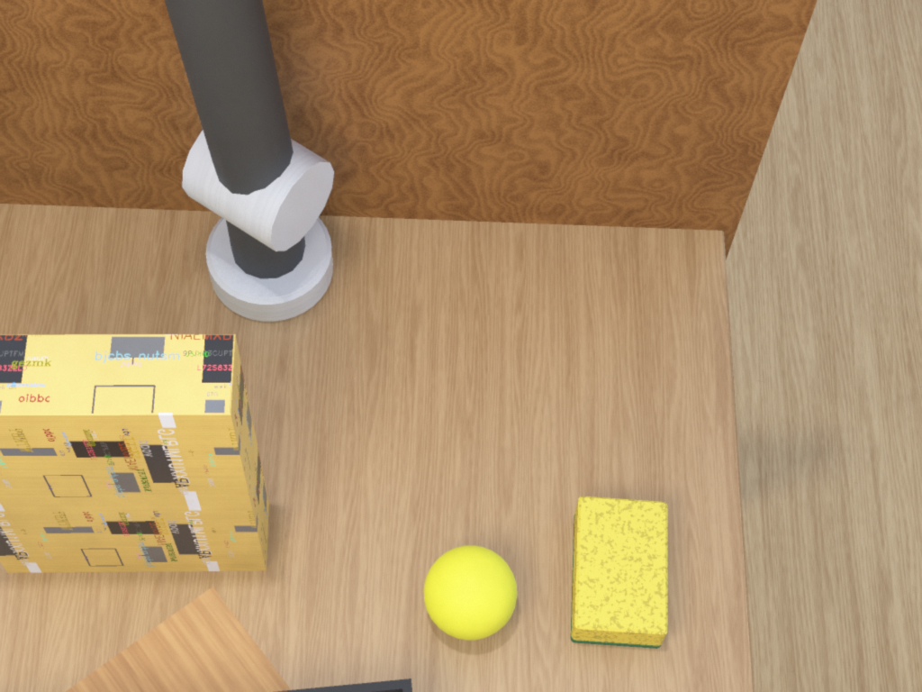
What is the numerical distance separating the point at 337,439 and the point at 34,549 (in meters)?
0.240

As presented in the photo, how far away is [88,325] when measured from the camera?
1.236 m

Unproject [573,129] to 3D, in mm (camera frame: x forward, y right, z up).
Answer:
(1178, 85, 165)

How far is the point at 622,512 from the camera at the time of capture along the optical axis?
44.75 inches

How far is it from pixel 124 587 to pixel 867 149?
4.972 feet

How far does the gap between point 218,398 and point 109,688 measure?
301mm

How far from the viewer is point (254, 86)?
1.002m

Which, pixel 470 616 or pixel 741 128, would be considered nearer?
pixel 470 616

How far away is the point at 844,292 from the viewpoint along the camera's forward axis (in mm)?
2180

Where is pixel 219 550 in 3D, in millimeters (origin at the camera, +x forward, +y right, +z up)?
(1105, -172, -146)

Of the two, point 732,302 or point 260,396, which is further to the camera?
point 732,302

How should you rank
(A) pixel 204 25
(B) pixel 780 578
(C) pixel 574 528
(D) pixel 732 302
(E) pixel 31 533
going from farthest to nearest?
1. (D) pixel 732 302
2. (B) pixel 780 578
3. (C) pixel 574 528
4. (E) pixel 31 533
5. (A) pixel 204 25

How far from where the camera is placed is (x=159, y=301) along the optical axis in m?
1.248

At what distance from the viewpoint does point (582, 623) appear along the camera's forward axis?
1095mm

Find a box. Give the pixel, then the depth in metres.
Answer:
[128, 455], 0.957 metres

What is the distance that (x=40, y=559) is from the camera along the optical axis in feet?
3.654

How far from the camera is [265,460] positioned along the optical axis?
1.185 meters

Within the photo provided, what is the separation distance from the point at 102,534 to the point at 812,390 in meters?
1.264

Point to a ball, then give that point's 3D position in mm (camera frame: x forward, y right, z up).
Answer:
(470, 592), at (1073, 7, -171)
